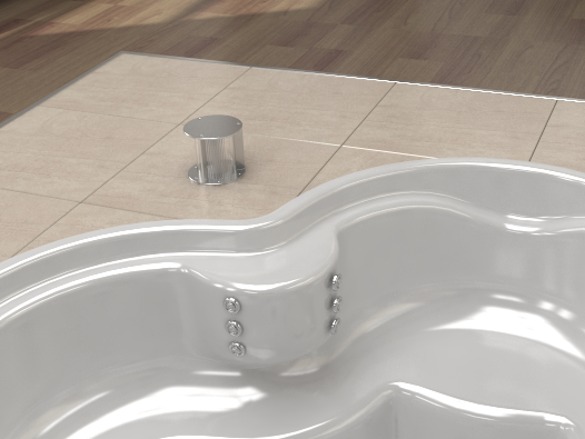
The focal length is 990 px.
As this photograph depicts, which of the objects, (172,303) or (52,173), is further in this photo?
(52,173)

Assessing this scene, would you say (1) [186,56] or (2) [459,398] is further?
(1) [186,56]

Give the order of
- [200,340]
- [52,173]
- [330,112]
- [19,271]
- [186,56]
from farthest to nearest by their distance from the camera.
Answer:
[186,56] → [330,112] → [52,173] → [200,340] → [19,271]

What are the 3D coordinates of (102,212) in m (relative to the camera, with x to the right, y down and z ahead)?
(-0.46, -0.02, 2.40)

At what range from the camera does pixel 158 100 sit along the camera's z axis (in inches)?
119

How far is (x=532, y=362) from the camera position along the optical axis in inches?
96.0

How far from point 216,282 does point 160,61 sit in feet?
4.41

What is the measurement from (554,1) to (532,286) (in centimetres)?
161

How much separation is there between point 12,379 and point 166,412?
1.21 feet

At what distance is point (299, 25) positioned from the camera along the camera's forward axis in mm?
3615

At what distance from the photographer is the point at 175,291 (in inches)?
90.2

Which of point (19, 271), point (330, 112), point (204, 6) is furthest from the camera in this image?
point (204, 6)

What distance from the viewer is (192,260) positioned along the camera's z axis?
228cm

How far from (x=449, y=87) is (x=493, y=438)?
3.76 feet

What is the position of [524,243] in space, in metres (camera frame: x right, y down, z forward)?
(0.59, 0.06, 2.50)

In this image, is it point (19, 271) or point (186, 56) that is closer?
point (19, 271)

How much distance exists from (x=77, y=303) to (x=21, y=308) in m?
0.13

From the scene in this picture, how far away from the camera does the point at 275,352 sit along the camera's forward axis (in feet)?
7.38

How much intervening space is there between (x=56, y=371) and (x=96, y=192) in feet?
1.54

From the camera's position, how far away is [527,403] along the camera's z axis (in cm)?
231

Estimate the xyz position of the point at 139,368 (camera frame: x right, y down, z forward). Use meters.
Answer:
(-0.36, 0.35, 2.37)

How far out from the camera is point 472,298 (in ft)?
8.51

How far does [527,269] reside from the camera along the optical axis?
2527 millimetres
